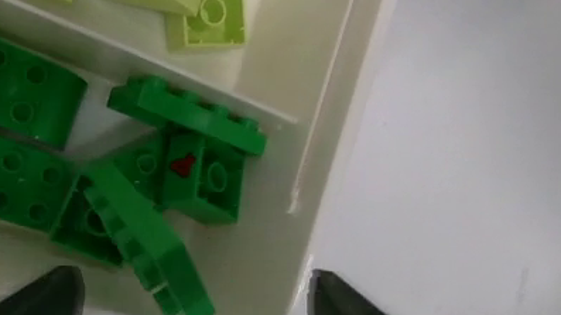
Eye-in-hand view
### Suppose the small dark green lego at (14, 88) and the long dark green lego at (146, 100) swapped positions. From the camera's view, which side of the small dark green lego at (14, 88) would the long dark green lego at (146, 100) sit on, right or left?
left

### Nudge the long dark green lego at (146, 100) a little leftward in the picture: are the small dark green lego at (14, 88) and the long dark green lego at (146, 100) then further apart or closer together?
closer together

